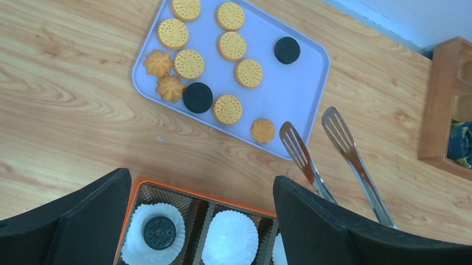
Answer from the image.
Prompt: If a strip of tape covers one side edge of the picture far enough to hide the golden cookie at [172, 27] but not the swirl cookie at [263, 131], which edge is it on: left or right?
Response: Left

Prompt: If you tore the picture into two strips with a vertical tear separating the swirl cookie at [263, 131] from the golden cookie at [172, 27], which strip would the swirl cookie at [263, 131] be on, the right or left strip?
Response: Right

